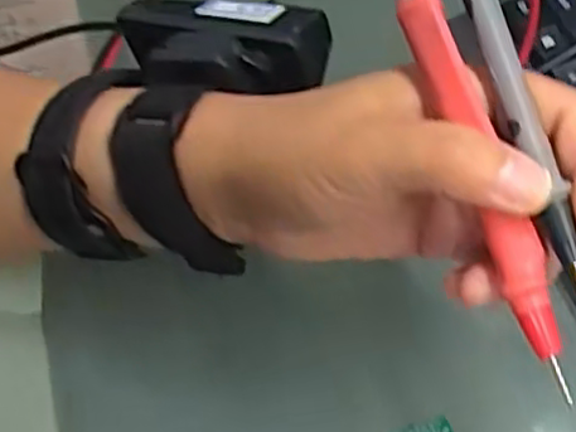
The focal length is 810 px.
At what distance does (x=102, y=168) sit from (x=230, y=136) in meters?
0.05

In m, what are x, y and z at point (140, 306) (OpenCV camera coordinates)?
(-0.055, 0.036, 0.355)

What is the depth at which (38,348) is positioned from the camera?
0.36m

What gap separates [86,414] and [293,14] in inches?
7.17

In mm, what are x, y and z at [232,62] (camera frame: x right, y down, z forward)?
(-17, -52, 284)

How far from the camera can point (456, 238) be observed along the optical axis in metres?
0.27

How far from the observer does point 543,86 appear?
8.94 inches

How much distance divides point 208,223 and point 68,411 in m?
0.12

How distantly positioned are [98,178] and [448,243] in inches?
4.73

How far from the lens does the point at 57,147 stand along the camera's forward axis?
297 mm

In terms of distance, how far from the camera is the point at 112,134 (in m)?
0.29

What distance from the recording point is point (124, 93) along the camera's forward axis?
301 mm

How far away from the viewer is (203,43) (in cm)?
29.3

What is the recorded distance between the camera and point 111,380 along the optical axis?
0.36 metres

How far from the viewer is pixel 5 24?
0.45m

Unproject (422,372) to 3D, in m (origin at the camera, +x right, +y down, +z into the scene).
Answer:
(0.055, 0.063, 0.329)

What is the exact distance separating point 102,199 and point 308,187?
0.305 feet
